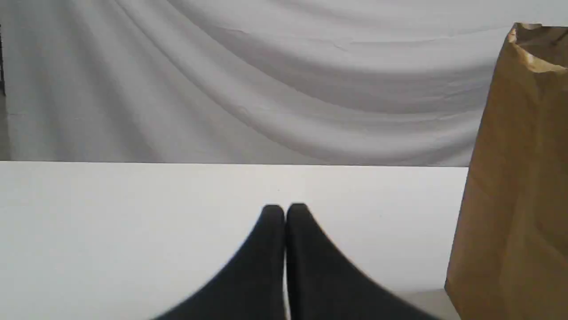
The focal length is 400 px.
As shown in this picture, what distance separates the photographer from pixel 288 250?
94mm

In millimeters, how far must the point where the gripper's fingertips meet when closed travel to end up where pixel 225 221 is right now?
427

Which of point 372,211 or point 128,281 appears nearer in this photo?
point 128,281

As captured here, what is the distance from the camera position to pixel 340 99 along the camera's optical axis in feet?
3.615

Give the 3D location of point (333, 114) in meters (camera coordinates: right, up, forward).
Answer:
(0.152, 0.061, 1.116)

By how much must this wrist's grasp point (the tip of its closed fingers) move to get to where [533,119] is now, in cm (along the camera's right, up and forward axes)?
(18.2, 4.2, 17.0)

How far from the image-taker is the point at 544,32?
0.358 m

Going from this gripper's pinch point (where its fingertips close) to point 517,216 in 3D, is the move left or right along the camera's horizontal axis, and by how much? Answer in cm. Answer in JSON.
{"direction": "right", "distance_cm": 18.0}

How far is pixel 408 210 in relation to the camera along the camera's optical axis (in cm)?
57.2

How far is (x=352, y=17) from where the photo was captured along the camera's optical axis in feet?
3.394

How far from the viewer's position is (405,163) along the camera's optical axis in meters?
1.195

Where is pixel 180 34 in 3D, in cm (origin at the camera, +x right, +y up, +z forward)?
(-24.1, 24.9, 98.0)

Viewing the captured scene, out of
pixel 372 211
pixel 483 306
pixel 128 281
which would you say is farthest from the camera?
pixel 372 211

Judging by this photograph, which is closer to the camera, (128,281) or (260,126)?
(128,281)

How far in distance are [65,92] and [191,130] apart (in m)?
0.302

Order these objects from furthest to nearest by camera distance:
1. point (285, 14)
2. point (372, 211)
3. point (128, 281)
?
1. point (285, 14)
2. point (372, 211)
3. point (128, 281)

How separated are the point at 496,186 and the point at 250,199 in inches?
13.53

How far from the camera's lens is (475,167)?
364mm

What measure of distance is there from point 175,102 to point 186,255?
24.36 inches

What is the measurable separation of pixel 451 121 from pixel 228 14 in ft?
2.254

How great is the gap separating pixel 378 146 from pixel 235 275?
113.1cm

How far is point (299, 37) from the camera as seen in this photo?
3.388 ft

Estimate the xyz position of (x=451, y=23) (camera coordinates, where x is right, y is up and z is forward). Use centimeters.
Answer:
(45.4, 29.8, 106.1)

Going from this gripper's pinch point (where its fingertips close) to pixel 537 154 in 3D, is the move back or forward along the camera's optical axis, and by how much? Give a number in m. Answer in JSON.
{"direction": "forward", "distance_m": 0.164}

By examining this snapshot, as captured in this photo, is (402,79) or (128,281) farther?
(402,79)

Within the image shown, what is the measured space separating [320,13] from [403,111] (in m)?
0.363

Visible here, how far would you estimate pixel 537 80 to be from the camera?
0.287m
